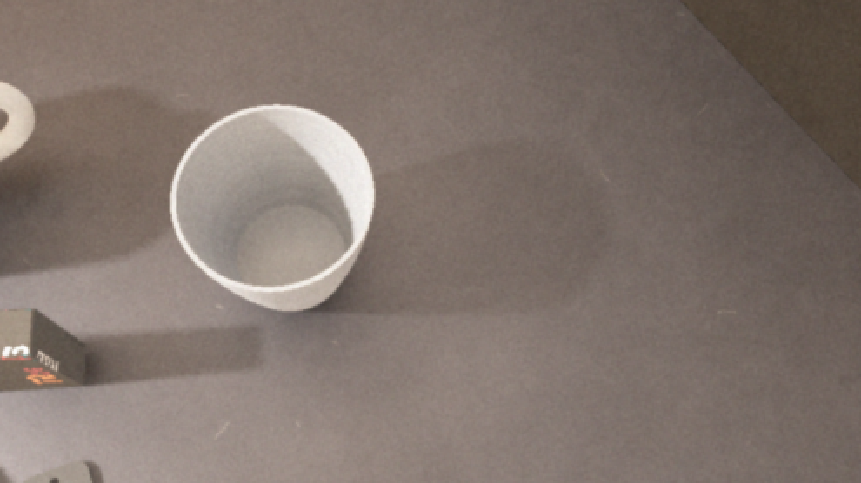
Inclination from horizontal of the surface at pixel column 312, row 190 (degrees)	78 deg
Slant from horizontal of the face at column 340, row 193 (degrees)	79 deg
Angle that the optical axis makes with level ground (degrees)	69 deg
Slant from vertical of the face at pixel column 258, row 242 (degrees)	90 deg
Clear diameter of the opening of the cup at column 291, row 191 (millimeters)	70 mm
